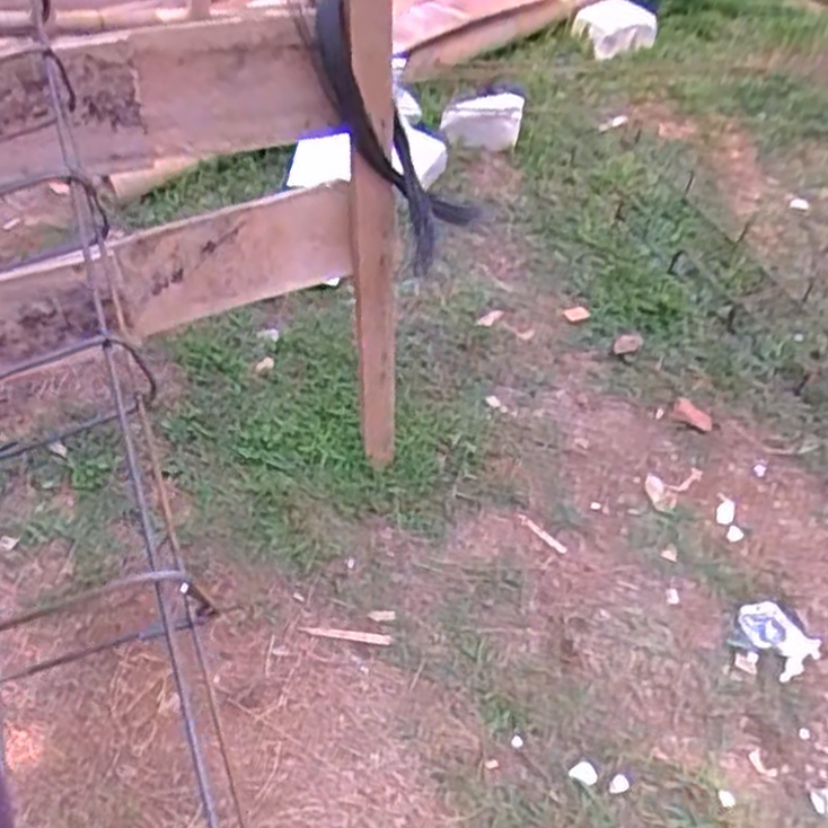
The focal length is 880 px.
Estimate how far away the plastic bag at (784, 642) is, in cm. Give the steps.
Opposite edges: (742, 606), (814, 660)
True size ≈ 14.7 cm
Size in pixels = √((814 − 742)² + (660 − 606)²) = 90 px
Distance from the camera = focal length × true size / size in pixels = 880 × 14.7 / 90 = 143.7 cm
